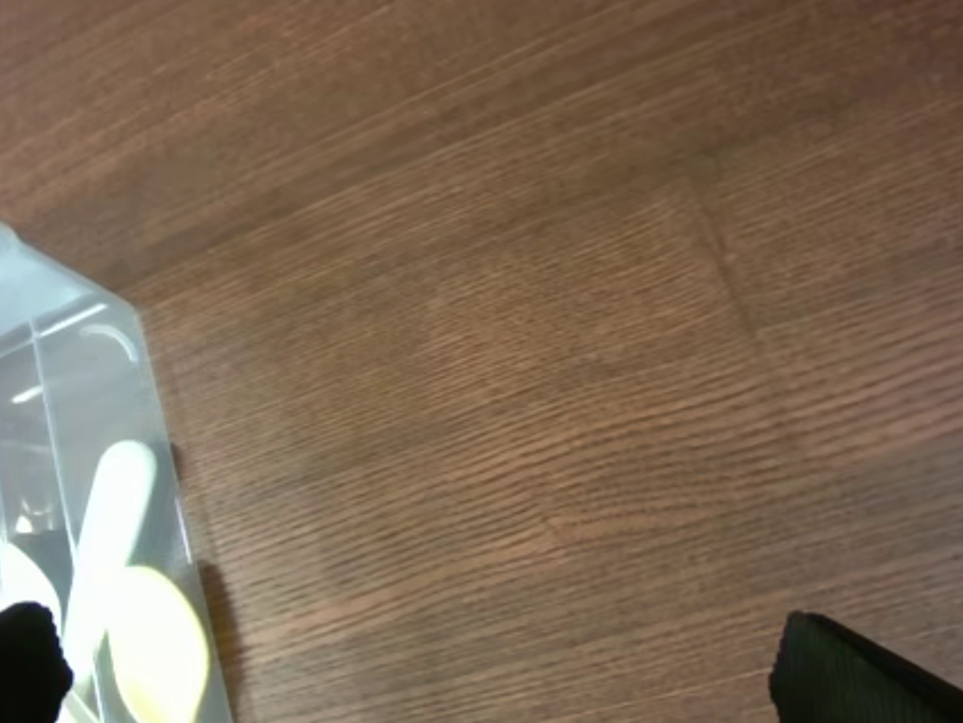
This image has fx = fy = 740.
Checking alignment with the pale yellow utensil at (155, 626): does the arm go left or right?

left

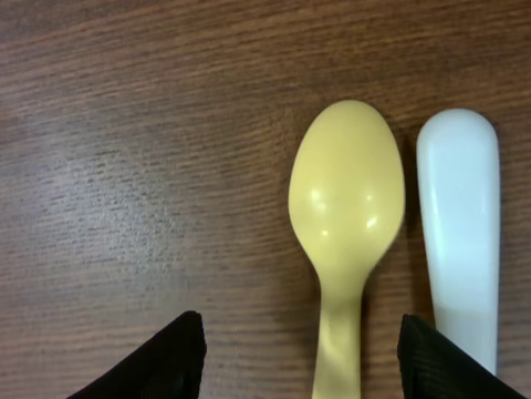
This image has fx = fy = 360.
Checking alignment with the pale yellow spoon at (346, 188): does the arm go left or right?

right

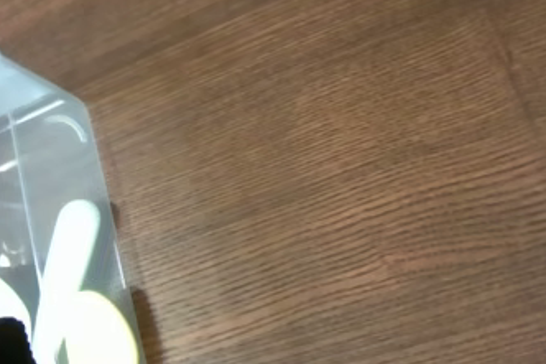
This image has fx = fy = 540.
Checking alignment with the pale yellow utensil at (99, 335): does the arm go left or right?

left

